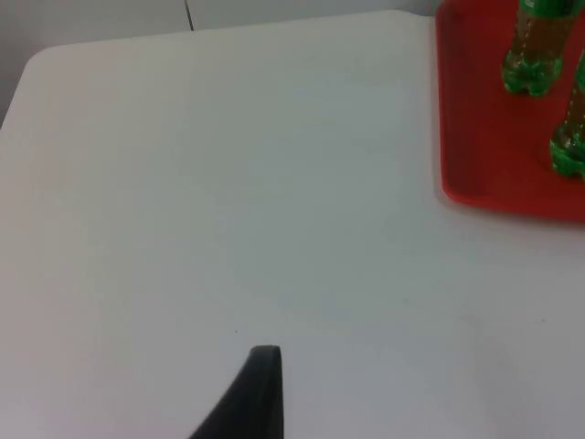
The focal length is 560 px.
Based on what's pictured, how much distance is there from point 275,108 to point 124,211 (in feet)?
0.67

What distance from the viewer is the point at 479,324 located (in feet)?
1.44

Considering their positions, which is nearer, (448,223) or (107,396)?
(107,396)

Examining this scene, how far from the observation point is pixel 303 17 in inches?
29.03

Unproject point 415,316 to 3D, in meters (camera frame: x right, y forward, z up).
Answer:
(0.095, 0.448, -0.070)

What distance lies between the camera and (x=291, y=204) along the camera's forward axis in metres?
0.53

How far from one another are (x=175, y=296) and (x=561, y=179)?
14.48 inches

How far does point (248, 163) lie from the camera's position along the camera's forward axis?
57.4 cm

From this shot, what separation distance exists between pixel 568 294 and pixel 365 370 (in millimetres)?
176

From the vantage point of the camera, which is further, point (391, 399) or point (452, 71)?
point (452, 71)

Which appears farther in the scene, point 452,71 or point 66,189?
point 452,71

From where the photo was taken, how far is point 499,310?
0.45 m

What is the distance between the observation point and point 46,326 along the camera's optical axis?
1.531 feet

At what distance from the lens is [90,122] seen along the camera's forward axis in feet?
2.08

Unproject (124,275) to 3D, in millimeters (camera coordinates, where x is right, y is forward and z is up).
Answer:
(-150, 493, -41)

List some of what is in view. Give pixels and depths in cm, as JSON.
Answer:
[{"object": "tray", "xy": [484, 120], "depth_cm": 58.7}]

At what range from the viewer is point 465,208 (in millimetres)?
516

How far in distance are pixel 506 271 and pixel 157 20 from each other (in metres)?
0.53
